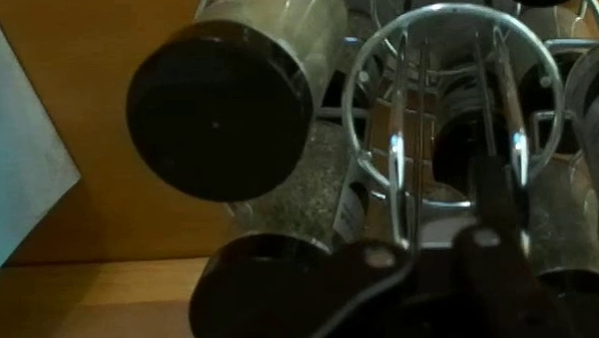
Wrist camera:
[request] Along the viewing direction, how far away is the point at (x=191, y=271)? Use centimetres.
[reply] roughly 46.3 cm
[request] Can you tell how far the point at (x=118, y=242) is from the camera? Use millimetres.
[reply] roughly 479 mm
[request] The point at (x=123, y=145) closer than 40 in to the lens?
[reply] yep
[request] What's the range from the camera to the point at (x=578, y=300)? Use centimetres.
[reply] roughly 17.9 cm
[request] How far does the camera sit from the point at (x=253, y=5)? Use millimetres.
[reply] roughly 199 mm
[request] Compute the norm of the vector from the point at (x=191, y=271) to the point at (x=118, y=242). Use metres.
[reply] roughly 0.051 m
